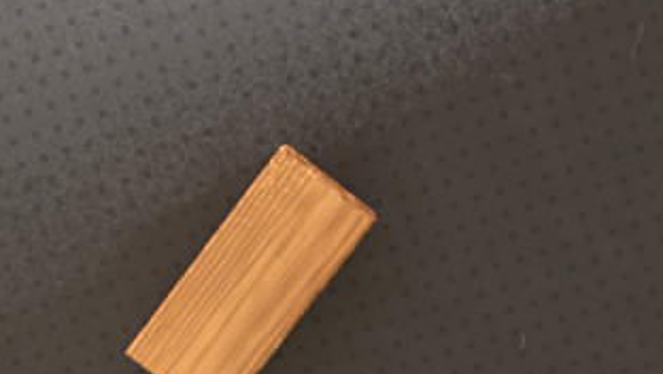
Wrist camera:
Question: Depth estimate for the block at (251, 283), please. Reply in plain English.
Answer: Measured from the camera, the block at (251, 283) is 358 mm away.

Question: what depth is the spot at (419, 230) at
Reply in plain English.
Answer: The distance between the lens and the spot at (419, 230) is 391 mm.

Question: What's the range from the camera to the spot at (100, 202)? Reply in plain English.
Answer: From the look of it, the spot at (100, 202) is 393 mm from the camera.

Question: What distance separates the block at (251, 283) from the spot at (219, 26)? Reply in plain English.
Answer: The real-world distance between the block at (251, 283) and the spot at (219, 26) is approximately 94 mm.

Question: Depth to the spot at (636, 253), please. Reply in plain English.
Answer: The camera's distance to the spot at (636, 253) comes out to 390 mm.

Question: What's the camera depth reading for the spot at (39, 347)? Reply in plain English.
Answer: The camera's distance to the spot at (39, 347) comes out to 396 mm.

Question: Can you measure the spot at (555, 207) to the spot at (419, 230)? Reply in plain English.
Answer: The estimated distance from the spot at (419, 230) to the spot at (555, 207) is 49 mm.

